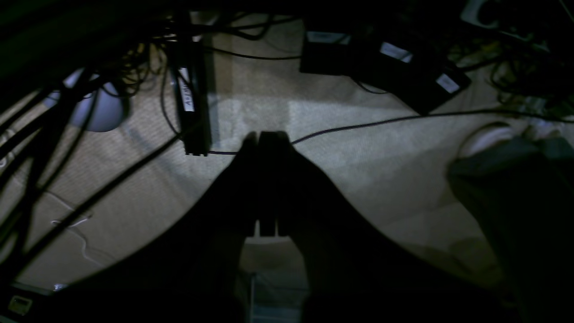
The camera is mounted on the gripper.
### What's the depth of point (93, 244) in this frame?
1063 mm.

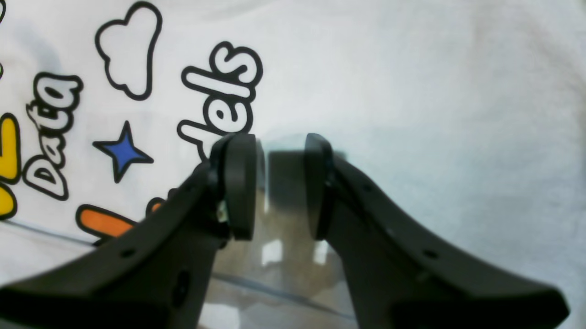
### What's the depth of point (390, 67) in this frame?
117 mm.

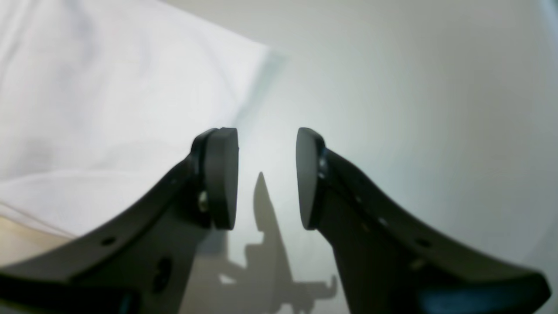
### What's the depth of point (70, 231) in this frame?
158 mm.

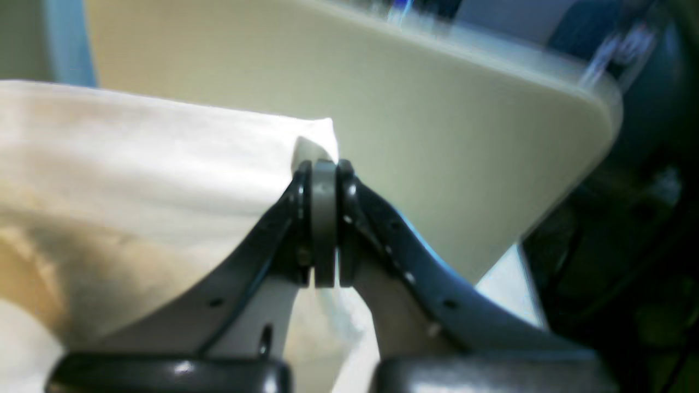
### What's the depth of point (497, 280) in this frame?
693 mm.

